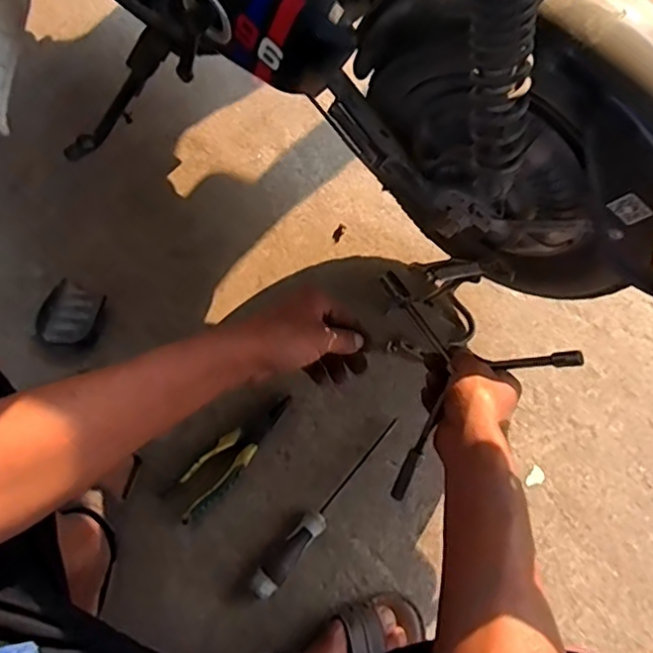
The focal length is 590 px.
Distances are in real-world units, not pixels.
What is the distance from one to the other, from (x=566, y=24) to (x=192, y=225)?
1.789 ft

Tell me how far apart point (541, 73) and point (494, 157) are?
7.7cm

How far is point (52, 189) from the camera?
82.3 cm

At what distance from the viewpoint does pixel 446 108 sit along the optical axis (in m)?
0.58

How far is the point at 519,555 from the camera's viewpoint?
0.41 metres

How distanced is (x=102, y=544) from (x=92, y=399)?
1.002 feet

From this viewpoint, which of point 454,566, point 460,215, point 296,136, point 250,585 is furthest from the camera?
point 296,136

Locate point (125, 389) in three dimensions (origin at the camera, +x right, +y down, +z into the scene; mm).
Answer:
(-141, 43, 415)

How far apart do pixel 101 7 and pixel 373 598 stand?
0.95 metres

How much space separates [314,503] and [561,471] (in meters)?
0.31

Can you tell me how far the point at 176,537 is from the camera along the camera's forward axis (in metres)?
0.70

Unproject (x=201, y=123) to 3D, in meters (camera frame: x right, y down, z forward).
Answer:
(-0.190, -0.310, 0.862)

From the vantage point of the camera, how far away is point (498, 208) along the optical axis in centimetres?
56.7

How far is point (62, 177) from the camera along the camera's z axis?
2.706 ft

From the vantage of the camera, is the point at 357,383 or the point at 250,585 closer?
the point at 250,585

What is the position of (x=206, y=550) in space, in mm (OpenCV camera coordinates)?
(-137, 253, 696)

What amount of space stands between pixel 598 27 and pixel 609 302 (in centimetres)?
48.7

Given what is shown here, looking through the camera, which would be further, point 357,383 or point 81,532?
point 357,383

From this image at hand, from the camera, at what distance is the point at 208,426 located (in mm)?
751

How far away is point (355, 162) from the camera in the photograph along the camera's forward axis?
864mm

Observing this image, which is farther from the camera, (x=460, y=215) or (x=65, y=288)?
(x=65, y=288)

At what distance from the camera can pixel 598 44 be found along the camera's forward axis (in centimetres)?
42.6

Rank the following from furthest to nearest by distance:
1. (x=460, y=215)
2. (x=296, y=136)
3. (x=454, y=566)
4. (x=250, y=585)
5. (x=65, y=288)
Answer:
(x=296, y=136) → (x=65, y=288) → (x=250, y=585) → (x=460, y=215) → (x=454, y=566)
